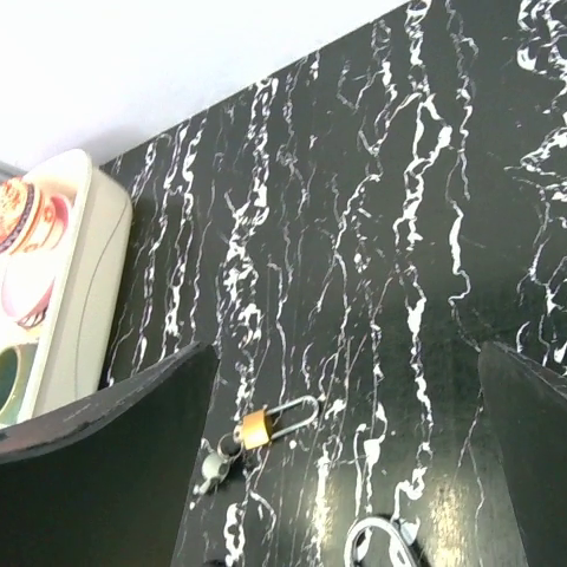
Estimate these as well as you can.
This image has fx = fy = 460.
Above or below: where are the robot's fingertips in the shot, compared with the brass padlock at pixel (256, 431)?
Above.

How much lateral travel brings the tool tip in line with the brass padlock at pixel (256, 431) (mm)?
82 millimetres to the left.

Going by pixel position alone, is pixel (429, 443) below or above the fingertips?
Below.

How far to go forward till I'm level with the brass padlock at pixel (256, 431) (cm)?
Around 8.5 centimetres.

